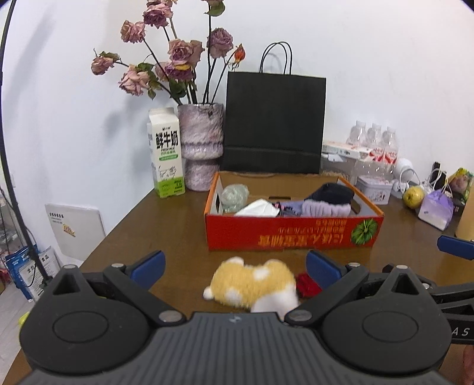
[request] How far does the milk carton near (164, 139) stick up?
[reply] 22.2 centimeters
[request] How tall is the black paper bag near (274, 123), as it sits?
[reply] 31.2 centimeters
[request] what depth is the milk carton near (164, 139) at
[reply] 52.2 centimeters
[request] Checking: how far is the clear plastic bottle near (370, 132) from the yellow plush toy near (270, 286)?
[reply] 62.4 centimeters
